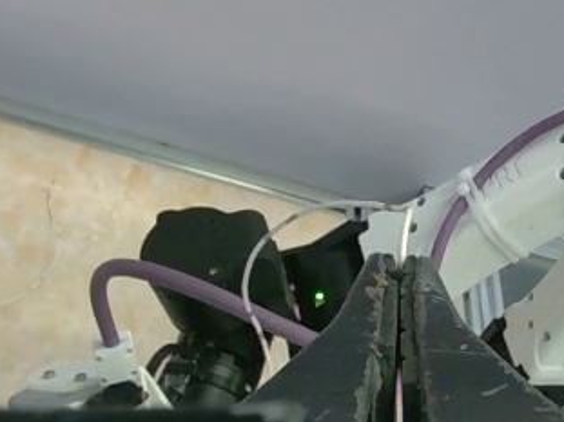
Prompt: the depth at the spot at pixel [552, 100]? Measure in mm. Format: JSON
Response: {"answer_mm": 828}

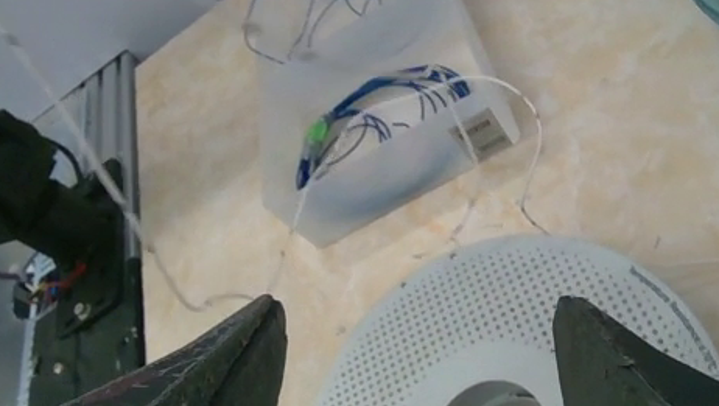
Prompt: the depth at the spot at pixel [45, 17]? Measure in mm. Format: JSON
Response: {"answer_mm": 837}

